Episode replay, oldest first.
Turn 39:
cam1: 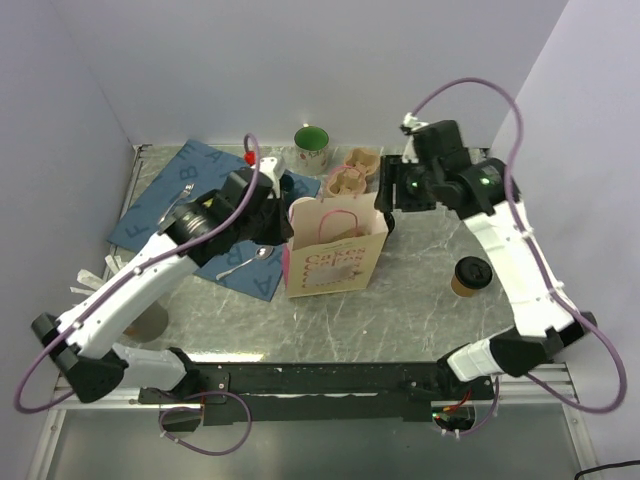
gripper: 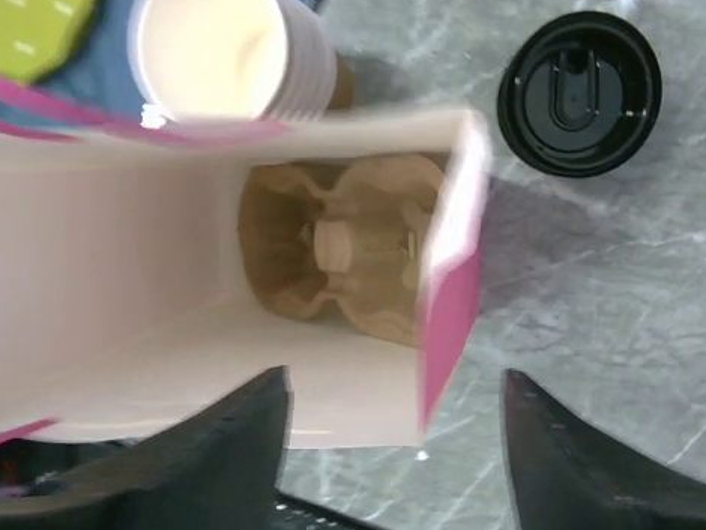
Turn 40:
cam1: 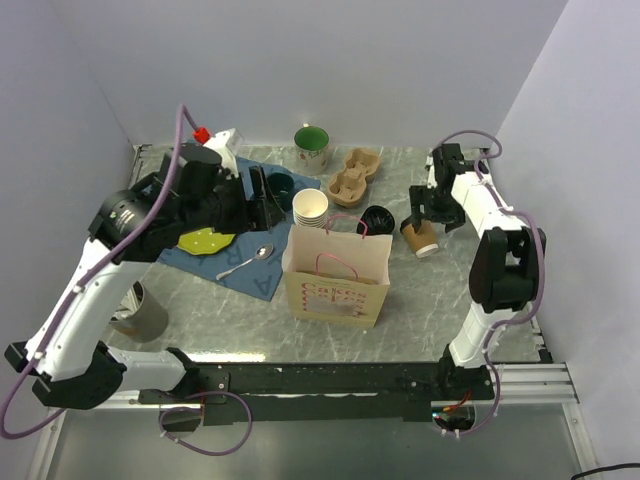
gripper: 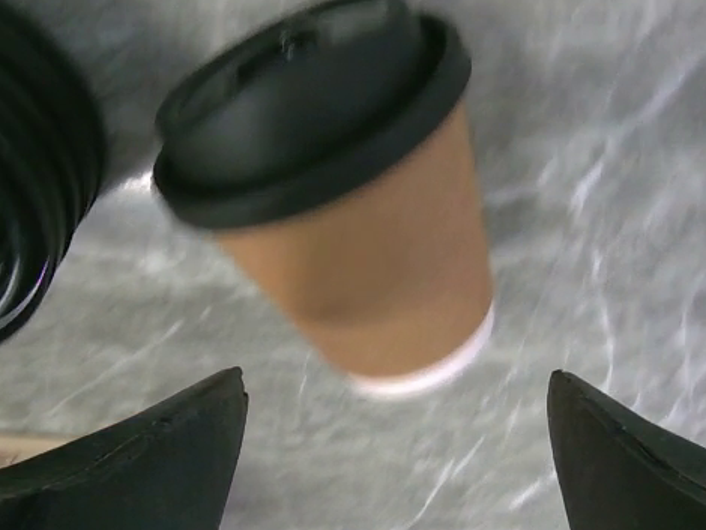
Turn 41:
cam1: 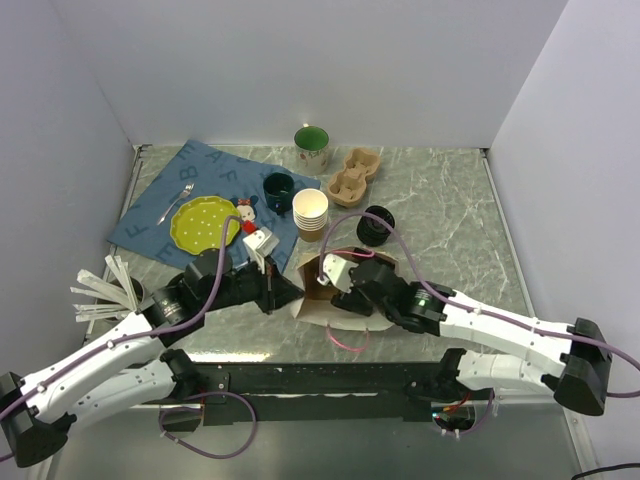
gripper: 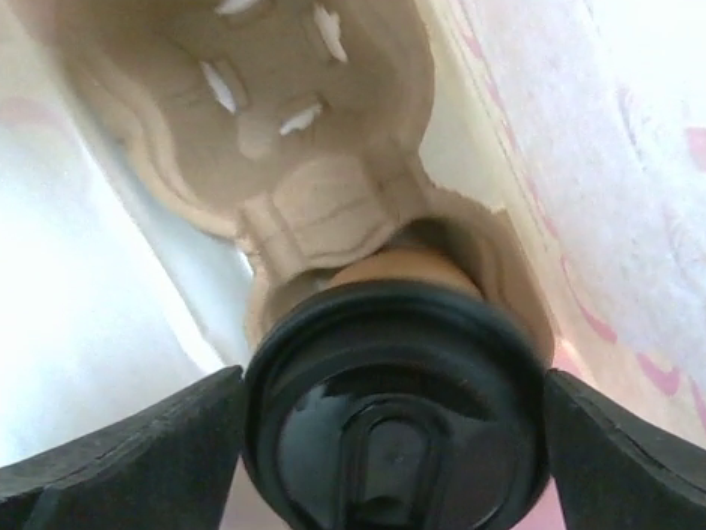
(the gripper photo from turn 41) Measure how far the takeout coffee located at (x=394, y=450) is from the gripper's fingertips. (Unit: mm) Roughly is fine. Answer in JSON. {"result_mm": 17}
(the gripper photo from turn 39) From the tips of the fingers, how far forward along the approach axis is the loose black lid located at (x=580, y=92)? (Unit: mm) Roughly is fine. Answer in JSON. {"result_mm": 240}
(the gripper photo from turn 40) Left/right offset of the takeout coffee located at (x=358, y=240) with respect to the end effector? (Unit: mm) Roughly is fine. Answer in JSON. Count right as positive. {"right_mm": -9}
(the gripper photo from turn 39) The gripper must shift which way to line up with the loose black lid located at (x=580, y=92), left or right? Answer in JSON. {"result": "right"}
